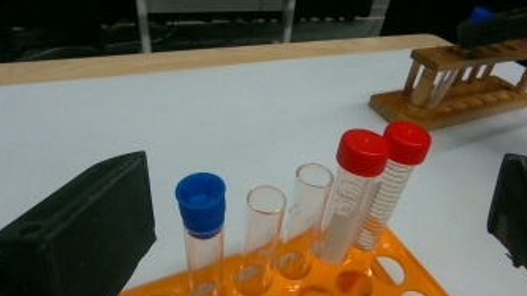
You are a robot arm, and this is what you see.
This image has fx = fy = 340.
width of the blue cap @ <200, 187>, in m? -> 0.015
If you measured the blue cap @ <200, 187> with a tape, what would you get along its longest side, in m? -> 0.022
